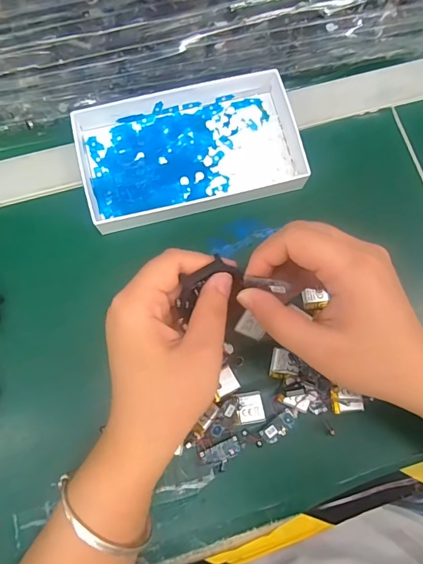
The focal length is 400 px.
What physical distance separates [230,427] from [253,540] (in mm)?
76

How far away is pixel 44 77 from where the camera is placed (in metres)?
0.314

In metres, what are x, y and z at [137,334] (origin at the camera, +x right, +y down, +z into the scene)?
(-0.039, 0.028, 0.212)

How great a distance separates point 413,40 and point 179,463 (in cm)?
41.3

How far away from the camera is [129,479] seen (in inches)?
8.32

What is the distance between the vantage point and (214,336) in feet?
0.725

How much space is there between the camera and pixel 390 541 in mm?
375

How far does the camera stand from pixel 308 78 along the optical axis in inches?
14.59

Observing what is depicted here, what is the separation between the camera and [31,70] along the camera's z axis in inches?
12.00

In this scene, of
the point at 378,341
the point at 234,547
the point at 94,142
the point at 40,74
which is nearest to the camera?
the point at 378,341

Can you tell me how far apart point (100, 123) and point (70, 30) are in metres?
0.069

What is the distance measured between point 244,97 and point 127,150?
4.45 inches

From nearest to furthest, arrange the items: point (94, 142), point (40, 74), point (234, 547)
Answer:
point (234, 547) < point (40, 74) < point (94, 142)

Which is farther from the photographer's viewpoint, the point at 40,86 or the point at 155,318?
the point at 40,86

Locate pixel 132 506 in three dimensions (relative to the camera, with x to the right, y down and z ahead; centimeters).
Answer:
(-4.3, 12.2, 21.8)

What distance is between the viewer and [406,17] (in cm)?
34.1

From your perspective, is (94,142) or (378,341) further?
(94,142)

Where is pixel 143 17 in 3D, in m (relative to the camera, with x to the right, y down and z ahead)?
(-0.050, -0.196, 0.297)

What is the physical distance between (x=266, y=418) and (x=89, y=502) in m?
0.133

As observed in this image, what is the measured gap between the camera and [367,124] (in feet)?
1.168

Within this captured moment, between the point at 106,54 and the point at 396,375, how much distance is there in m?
0.307

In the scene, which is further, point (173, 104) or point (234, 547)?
point (173, 104)

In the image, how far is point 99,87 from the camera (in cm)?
33.5
